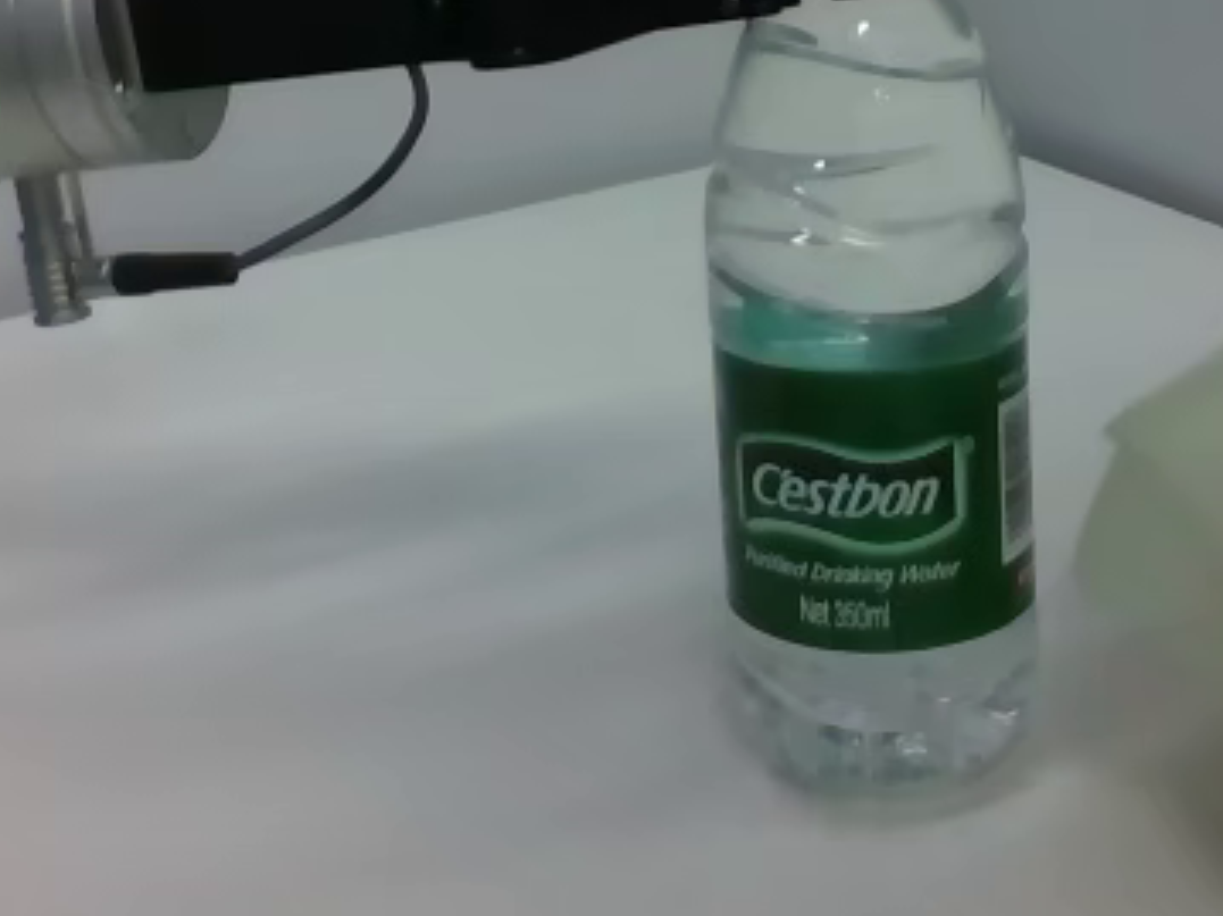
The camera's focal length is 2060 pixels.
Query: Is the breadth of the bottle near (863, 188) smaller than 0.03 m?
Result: No.
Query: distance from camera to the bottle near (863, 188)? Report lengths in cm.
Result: ~34.9 cm.
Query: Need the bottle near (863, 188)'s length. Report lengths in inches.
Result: ~5.7 in.
